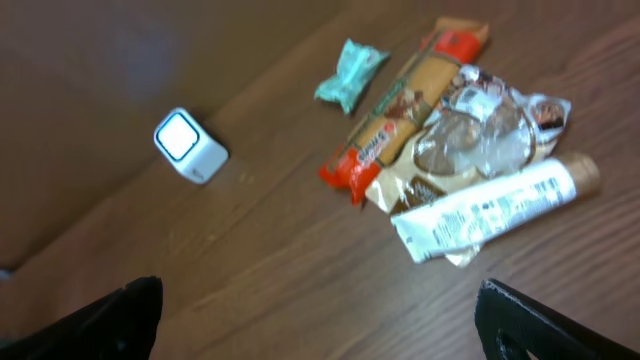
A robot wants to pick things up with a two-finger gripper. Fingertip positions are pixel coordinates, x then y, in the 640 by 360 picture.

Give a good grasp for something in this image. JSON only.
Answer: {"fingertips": [[483, 179], [523, 235]]}

